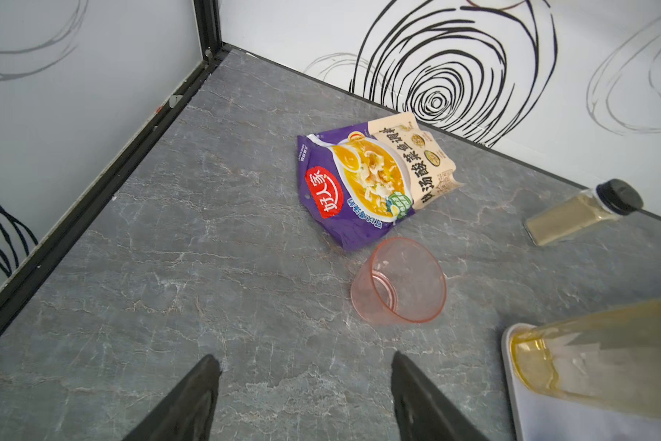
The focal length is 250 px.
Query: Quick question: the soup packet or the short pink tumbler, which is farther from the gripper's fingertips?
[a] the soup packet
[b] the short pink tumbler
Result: [a]
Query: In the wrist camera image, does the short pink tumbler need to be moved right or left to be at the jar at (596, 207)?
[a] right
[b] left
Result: [a]
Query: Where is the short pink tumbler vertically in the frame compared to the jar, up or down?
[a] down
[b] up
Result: [a]
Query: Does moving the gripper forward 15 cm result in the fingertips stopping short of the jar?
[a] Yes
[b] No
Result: [a]
